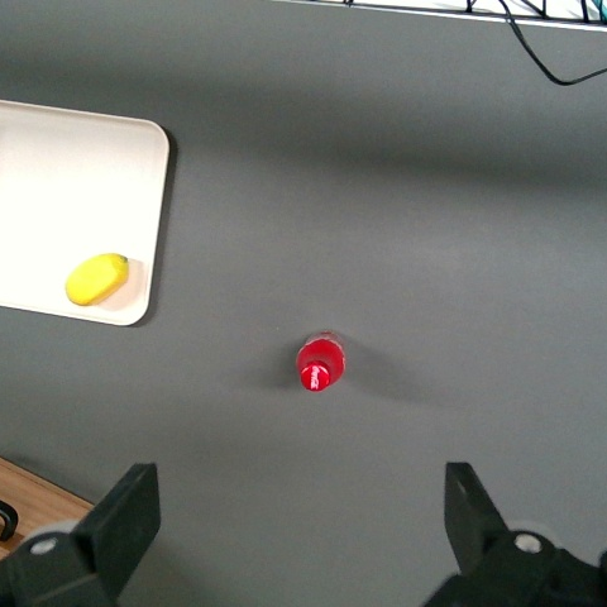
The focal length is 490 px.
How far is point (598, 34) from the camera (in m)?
0.598
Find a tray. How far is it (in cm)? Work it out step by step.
Location: (49, 189)
Edges: (17, 308), (45, 107)
Span in pixels = sqrt((45 - 17)**2 + (308 - 107)**2) = 203 px
Real span ~ 26.9 cm
Depth = focal length * real span / span in pixels = 490 * 26.9 / 203 = 64.9 cm
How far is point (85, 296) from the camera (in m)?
0.600
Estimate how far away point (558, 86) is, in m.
0.603
